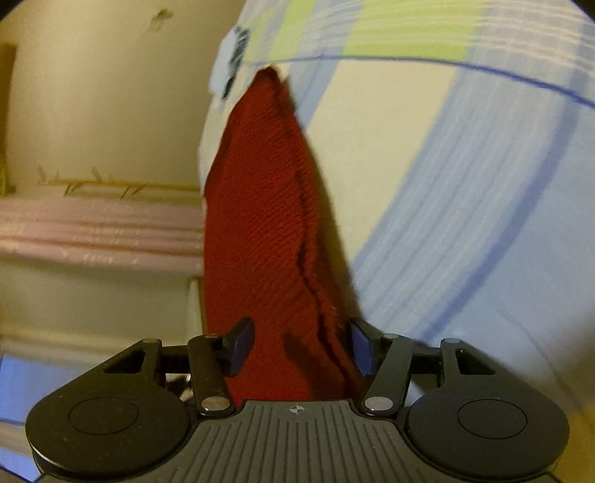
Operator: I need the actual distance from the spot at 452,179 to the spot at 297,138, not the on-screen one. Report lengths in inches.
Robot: 6.5
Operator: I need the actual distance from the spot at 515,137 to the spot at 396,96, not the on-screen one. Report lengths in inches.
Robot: 3.5
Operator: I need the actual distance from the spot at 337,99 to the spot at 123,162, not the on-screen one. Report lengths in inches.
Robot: 76.7
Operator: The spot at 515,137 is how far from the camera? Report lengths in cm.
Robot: 8.4
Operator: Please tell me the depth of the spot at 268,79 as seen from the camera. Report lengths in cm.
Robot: 29.9
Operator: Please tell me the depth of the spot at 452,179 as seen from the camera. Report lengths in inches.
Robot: 4.6
